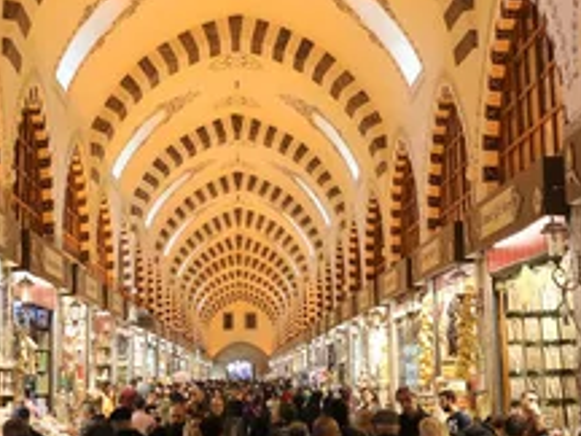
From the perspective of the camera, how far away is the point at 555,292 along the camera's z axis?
34.5ft

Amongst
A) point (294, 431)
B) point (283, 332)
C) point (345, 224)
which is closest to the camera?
point (294, 431)

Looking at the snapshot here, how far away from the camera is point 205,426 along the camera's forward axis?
555cm

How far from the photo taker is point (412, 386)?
16.6 meters

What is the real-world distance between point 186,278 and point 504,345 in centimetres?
2883

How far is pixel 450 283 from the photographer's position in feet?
44.9

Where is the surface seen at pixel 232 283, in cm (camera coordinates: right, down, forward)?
(-257, 287, 4913)

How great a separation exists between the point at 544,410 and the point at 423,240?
399 centimetres

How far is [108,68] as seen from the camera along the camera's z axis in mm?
16514

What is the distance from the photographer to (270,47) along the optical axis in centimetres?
1737

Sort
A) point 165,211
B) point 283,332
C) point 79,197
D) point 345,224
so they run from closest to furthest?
point 79,197 → point 345,224 → point 165,211 → point 283,332

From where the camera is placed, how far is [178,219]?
3075 cm

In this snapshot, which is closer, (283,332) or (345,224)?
(345,224)

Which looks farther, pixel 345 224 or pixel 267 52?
pixel 345 224

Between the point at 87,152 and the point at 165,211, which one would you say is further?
the point at 165,211

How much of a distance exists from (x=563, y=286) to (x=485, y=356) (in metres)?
3.04

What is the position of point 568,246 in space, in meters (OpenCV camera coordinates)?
(2.04, 0.20, 8.51)

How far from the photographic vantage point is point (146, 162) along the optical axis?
2305cm

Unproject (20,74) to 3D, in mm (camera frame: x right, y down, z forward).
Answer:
(-2897, -1541, 11757)

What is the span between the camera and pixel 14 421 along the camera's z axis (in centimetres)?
670

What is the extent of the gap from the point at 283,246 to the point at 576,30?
29.1 meters

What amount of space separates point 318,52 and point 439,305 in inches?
201

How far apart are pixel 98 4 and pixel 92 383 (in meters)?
6.79
